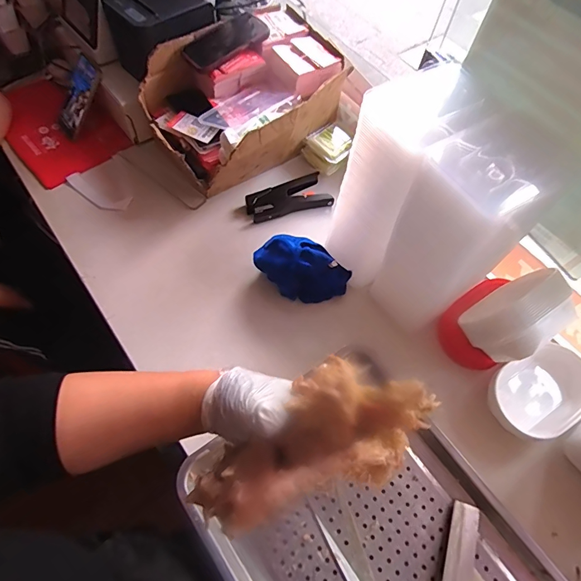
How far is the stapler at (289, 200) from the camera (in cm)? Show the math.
Endpoints: (252, 220), (330, 195)
Actual size ≈ 16.8 cm
Apparent size = √((330 − 252)² + (220 − 195)²) = 82 px
Focal length ≈ 400 px
Depth = focal length × actual size / apparent size = 400 × 16.8 / 82 = 82.0 cm
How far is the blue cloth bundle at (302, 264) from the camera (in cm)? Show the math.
Endpoints: (273, 236), (339, 296)
Actual size ≈ 15.7 cm
Apparent size = √((339 − 273)² + (296 − 236)²) = 89 px
Depth = focal length × actual size / apparent size = 400 × 15.7 / 89 = 70.6 cm
